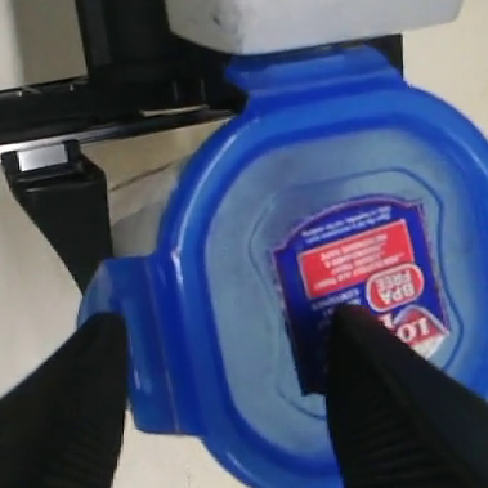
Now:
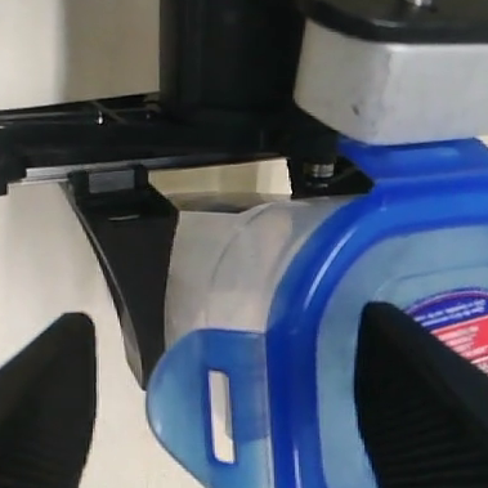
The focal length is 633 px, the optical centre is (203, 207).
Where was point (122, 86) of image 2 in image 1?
hidden
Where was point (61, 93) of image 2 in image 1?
hidden
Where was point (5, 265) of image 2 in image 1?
[5, 276]
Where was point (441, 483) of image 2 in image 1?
on the gripper
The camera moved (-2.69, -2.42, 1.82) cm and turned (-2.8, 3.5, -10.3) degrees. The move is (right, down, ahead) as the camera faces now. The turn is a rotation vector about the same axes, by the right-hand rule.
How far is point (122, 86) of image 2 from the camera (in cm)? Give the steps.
Match in image 1: hidden, so can't triangulate
Estimated depth ≈ 26.1 cm
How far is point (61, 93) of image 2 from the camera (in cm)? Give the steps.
Match in image 1: hidden, so can't triangulate
Estimated depth ≈ 25.2 cm
